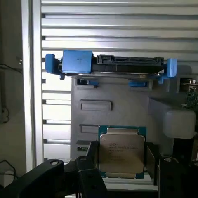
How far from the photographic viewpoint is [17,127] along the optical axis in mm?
1210

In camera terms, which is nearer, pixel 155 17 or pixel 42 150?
pixel 155 17

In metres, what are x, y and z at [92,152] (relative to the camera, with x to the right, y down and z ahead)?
(-0.004, 0.040, 0.120)

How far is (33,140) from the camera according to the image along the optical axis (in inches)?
13.08

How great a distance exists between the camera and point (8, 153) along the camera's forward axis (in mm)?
1242

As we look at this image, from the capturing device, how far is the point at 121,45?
0.29 m

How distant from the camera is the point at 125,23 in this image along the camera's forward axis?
11.44 inches

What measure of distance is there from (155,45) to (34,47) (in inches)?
8.81

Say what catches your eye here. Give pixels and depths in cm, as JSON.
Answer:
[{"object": "holder", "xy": [121, 107], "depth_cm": 29.9}, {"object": "blue-railed hard drive", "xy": [112, 66], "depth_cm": 14.7}]

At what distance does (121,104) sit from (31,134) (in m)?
0.19

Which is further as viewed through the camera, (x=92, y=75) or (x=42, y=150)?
(x=42, y=150)

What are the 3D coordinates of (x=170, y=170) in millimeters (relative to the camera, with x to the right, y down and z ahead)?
(39, 40, 87)

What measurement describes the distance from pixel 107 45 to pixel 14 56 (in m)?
1.05

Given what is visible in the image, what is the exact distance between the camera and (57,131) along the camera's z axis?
323mm

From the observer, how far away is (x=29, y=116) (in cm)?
32.3

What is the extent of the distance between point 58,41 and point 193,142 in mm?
281

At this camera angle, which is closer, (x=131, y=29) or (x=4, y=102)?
(x=131, y=29)

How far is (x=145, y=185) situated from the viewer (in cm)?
31.3
